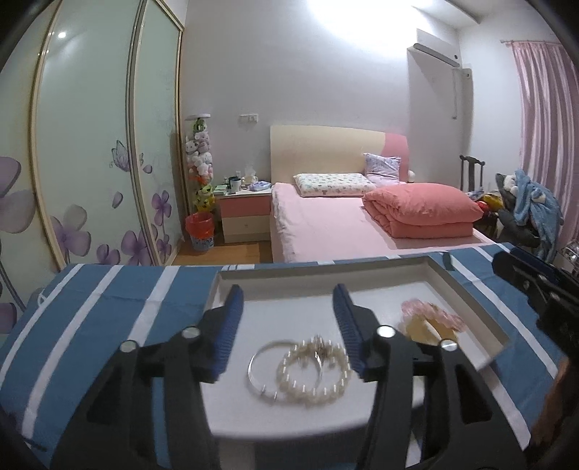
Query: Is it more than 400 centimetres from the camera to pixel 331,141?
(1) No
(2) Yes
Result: (1)
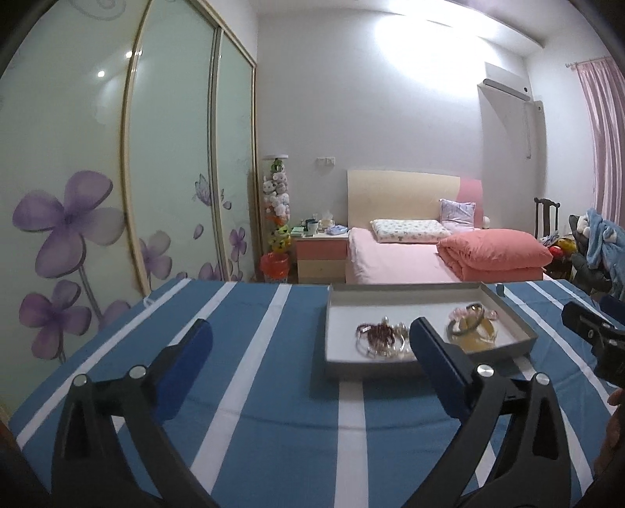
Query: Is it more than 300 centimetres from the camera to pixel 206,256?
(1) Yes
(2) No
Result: (2)
